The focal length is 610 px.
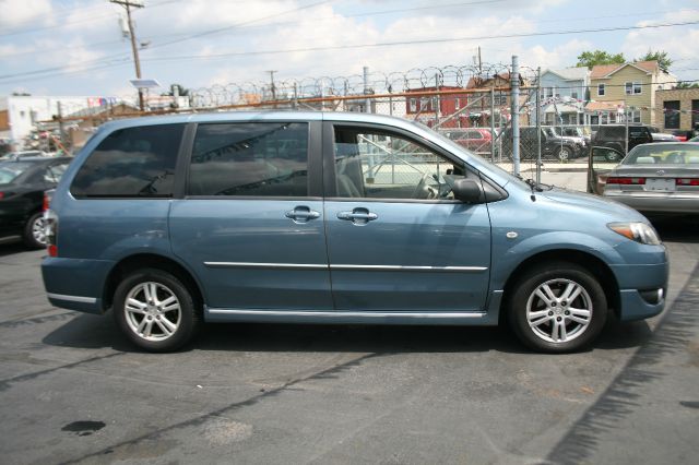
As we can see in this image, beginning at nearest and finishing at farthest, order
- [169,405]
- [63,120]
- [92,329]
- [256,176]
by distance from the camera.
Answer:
[169,405]
[256,176]
[92,329]
[63,120]

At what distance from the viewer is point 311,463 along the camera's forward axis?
3150 mm

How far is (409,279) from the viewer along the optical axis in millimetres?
4488

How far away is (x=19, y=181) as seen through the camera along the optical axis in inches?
391

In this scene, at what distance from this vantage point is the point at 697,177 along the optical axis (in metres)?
8.39

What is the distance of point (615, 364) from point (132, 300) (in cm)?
372

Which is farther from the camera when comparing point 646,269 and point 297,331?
point 297,331

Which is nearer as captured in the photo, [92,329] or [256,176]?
[256,176]

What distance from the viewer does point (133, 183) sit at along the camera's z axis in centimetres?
482

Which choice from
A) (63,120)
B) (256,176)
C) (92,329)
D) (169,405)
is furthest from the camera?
(63,120)

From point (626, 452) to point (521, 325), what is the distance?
1.43m

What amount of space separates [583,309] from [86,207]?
154 inches

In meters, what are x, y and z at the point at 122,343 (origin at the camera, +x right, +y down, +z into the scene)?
(-1.95, 0.95, 5.20)

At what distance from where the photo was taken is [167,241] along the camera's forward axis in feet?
15.3

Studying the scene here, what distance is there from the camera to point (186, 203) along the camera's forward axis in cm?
467

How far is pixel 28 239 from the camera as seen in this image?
9.94m

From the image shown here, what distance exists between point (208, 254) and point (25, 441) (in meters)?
1.73

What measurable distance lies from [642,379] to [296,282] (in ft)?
8.27

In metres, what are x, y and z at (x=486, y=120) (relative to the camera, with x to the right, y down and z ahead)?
(3.53, -2.88, 15.58)

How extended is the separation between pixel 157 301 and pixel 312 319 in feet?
4.17

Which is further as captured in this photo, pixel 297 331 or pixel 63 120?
pixel 63 120

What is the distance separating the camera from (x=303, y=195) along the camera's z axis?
4.57 metres

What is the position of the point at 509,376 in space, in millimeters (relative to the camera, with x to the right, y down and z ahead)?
(1116, 1002, 4223)
